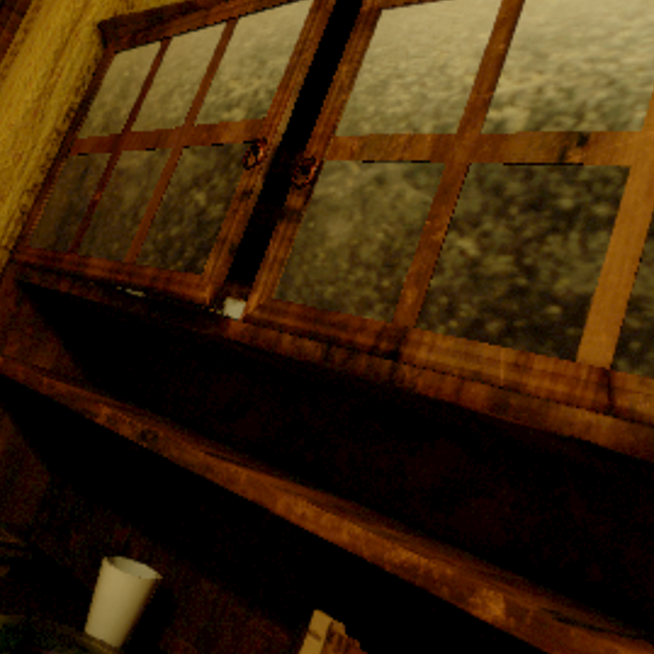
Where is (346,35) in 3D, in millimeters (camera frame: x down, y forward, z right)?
(-569, 1450, 37)

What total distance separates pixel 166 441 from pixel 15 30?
55.3 inches

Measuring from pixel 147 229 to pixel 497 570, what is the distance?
2.62 ft

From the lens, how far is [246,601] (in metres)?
1.48

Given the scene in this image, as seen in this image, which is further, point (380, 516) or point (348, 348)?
point (380, 516)

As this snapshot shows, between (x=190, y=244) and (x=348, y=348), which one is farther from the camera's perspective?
(x=190, y=244)

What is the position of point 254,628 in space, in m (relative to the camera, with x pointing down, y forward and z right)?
(0.53, 1.45, -0.13)

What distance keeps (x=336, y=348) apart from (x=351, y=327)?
0.04 metres

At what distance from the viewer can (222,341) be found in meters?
1.33

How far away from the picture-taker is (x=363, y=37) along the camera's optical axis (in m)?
1.24

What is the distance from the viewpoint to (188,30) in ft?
5.13

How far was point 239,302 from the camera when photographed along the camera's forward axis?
1499 millimetres

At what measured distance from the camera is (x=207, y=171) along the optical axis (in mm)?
1309

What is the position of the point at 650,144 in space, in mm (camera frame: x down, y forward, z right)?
(-208, 858, 361)

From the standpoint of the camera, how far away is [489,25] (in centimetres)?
108

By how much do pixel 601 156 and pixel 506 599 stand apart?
494 mm

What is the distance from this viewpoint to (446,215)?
1.01 meters

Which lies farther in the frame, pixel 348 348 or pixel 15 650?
pixel 15 650

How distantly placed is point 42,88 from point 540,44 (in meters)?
1.32

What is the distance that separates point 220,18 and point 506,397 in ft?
3.29

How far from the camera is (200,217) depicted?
1.27 meters
